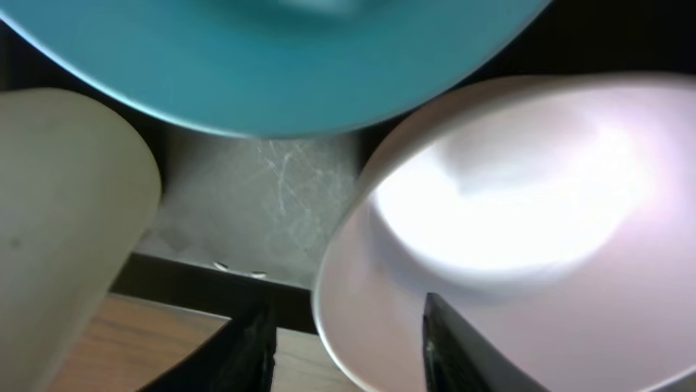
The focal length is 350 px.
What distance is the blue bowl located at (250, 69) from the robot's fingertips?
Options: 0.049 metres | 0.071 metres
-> 0.071 metres
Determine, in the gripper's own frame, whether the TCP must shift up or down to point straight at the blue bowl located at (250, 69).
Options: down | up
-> up
